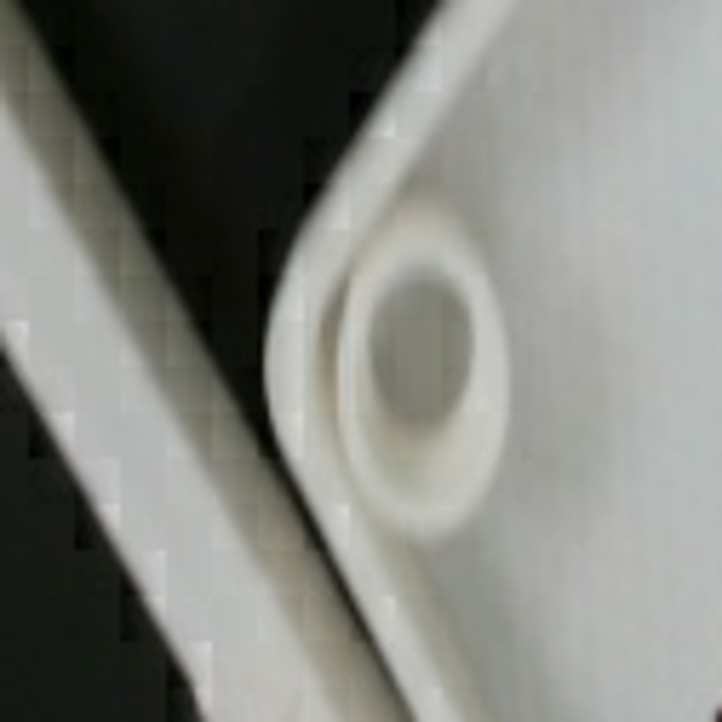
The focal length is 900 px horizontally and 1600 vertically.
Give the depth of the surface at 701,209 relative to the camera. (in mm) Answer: 197 mm or so.
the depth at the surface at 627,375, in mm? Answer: Close to 203 mm.
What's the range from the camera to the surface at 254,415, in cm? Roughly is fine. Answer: 21 cm.
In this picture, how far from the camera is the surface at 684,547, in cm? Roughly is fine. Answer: About 21 cm from the camera.
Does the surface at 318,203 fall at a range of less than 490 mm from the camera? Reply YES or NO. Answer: YES
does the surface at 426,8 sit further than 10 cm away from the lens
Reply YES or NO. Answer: YES
